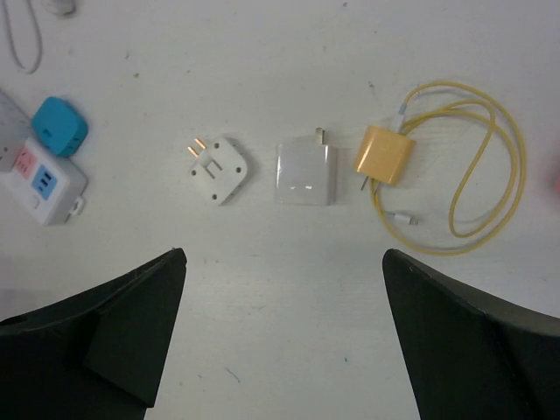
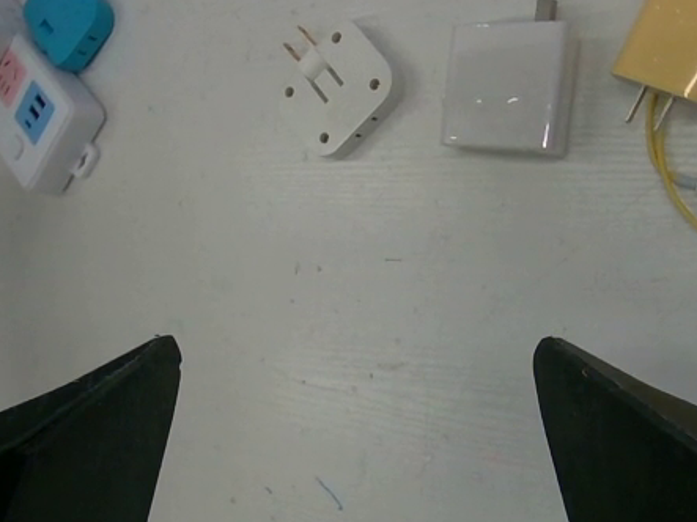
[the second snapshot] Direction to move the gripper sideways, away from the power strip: right.
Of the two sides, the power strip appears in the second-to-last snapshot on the left.
